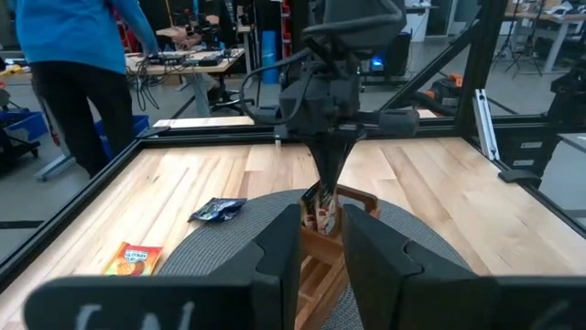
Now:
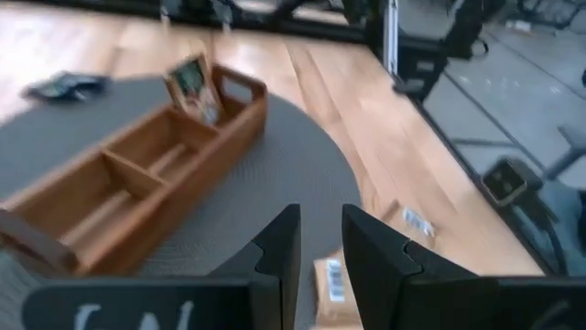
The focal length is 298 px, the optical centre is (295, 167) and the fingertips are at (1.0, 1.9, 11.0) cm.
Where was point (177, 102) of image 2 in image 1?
[304, 221]
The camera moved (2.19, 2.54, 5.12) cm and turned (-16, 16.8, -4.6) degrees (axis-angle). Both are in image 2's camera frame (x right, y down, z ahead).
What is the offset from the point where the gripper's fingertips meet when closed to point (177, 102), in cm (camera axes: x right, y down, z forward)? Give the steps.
In image 1: (304, 221)
Lens distortion: small
Without the rotation = (304, 221) rotated by (16, -16.8, 4.6) degrees = (214, 134)
Parallax in x = 214 − 177 = 37 px
Pixels from centre = 214 − 295 = -81 px
Depth = (focal length × move right − pixels from centre × move ahead) / parallax = (298 × 2.19 − (-81) × 5.12) / 37 = (652.62 − (-414.72)) / 37 = 1067.34 / 37 = 28.8 cm
Right of the camera ≈ -11.6 cm
Down from the camera ≈ -6.4 cm
From the fingertips = (right, down, depth) − fingertips = (-11.6, -6.4, 28.8) − (1.0, 1.9, 11.0) = (-12.6, -8.3, 17.8) cm
Between the fingers? no
